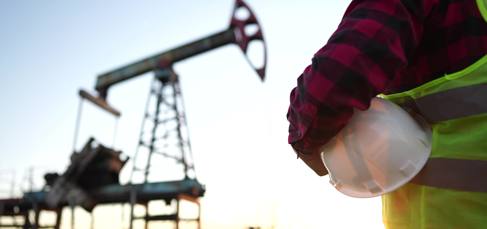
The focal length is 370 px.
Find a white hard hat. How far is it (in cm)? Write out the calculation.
Pixel: (377, 150)
Endpoints: (329, 178), (427, 122)
Apparent size = sqrt((427 - 329)**2 + (178 - 122)**2) = 113 px
Physical size ~ 25.0 cm
Depth = focal length * physical size / apparent size = 370 * 25.0 / 113 = 81.9 cm
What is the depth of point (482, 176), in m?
0.651
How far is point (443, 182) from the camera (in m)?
0.689
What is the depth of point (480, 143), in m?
0.653
